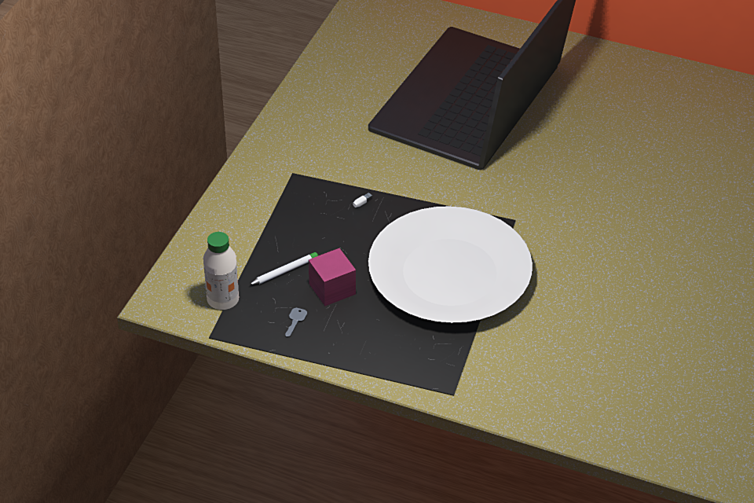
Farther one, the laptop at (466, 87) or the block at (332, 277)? laptop
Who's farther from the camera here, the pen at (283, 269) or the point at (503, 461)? point at (503, 461)
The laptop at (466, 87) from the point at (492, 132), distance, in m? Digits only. 0.21
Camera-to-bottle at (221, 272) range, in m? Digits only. 2.34
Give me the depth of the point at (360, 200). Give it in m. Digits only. 2.54
